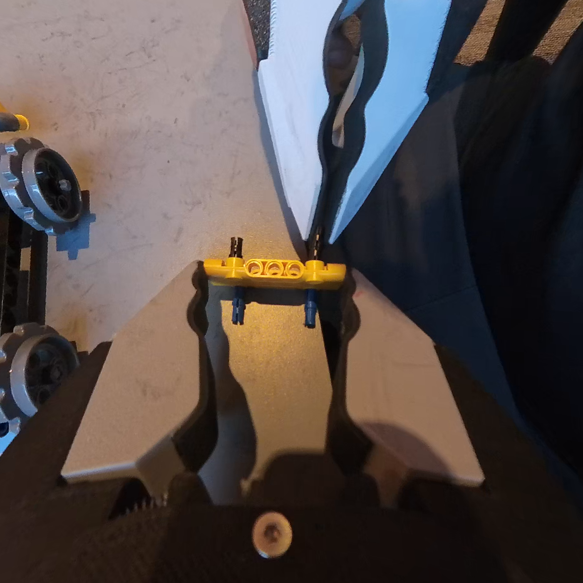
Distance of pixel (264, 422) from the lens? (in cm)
about 13.9 cm

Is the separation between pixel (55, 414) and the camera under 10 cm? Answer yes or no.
yes

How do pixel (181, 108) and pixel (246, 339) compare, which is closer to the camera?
pixel (246, 339)

